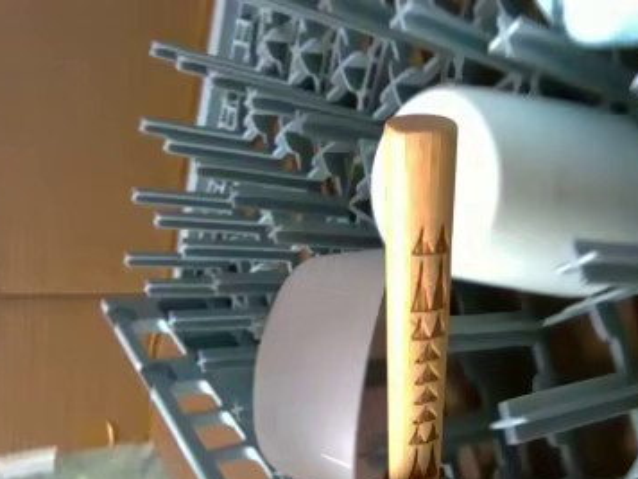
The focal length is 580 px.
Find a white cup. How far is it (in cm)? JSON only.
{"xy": [560, 182], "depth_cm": 17.5}
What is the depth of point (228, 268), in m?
0.506
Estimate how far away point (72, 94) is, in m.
0.528
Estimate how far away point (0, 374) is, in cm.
61.1
